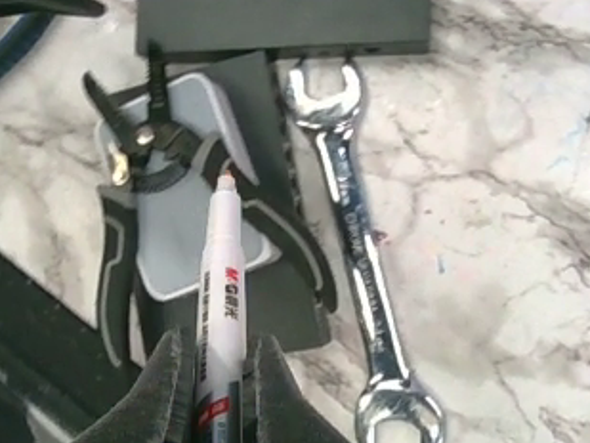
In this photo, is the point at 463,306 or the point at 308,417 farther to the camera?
the point at 463,306

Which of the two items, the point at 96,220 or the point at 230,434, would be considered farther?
the point at 96,220

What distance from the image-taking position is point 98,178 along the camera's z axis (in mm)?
445

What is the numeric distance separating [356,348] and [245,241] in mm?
88

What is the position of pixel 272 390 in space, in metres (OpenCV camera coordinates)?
(-0.003, 0.024, 0.106)

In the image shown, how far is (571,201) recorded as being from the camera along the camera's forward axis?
38.0 centimetres

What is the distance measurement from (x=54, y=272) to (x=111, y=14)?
0.521 ft

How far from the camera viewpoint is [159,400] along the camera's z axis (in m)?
0.102

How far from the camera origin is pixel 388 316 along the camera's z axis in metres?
0.395

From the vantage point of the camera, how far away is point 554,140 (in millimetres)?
383

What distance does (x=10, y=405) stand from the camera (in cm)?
45.2

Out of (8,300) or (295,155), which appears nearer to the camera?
(295,155)

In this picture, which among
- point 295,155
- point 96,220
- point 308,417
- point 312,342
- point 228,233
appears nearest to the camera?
point 308,417

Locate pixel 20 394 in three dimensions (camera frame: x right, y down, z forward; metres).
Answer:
(-0.170, 0.107, 0.451)

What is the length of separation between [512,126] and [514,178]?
0.026 meters

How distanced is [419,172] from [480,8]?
0.090m

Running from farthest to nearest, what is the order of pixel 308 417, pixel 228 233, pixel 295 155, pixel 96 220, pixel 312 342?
1. pixel 96 220
2. pixel 295 155
3. pixel 312 342
4. pixel 228 233
5. pixel 308 417

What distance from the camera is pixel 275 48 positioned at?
0.394 meters

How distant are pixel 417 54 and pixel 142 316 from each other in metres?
0.202

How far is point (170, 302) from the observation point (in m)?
0.396

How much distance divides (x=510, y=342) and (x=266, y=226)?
140 mm

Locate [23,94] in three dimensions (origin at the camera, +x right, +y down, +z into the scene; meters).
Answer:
(-0.168, -0.079, 0.459)

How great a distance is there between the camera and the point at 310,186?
41.1cm
